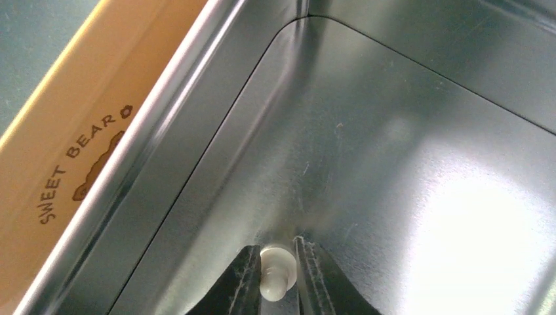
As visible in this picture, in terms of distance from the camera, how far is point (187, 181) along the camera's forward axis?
4.34 inches

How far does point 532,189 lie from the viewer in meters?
0.11

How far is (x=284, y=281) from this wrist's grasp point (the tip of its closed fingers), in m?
0.008

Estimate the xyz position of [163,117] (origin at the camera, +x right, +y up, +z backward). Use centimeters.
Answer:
(-2.8, 1.0, -6.7)

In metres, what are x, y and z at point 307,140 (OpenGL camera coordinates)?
(0.011, 0.008, -0.111)

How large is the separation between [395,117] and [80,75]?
103 millimetres

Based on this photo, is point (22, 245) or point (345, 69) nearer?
point (22, 245)

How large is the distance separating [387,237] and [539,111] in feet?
0.23

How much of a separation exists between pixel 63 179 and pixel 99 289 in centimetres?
3.6

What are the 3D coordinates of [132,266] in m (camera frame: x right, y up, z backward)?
(-0.054, -0.039, -0.102)

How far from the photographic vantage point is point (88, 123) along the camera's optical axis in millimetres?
76

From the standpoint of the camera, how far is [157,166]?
7.8 centimetres

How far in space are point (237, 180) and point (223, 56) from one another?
0.159 ft

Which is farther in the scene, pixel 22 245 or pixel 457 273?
pixel 457 273

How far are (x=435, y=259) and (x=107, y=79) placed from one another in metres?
0.12

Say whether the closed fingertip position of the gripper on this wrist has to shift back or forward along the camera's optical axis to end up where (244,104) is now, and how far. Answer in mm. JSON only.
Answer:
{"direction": "forward", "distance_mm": 18}

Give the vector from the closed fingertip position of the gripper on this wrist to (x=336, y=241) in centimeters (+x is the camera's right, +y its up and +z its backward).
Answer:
(2.0, 0.3, -1.2)

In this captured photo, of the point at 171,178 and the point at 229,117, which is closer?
the point at 171,178

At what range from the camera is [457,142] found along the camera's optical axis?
109 millimetres

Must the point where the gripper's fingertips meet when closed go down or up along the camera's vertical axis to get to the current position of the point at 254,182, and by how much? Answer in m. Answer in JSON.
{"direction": "up", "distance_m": 0.025}

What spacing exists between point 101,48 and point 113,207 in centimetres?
3.8

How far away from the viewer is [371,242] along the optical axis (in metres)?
0.11

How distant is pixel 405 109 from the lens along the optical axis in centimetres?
11.1

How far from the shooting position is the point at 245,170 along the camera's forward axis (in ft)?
0.36

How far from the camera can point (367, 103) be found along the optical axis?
111 millimetres
